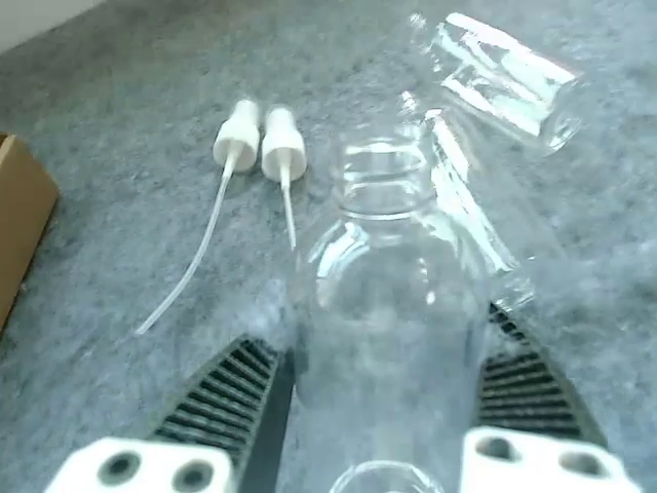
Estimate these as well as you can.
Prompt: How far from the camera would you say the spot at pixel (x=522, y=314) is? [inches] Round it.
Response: It's roughly 7 in from the lens.

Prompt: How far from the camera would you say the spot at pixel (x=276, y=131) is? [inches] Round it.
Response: It's roughly 9 in from the lens.

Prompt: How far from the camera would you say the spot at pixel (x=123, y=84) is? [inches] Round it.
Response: It's roughly 12 in from the lens.

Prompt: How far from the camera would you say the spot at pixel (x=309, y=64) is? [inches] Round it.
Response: It's roughly 12 in from the lens.

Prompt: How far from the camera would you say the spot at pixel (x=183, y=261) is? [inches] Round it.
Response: It's roughly 9 in from the lens.

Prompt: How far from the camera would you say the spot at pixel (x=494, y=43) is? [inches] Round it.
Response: It's roughly 11 in from the lens.

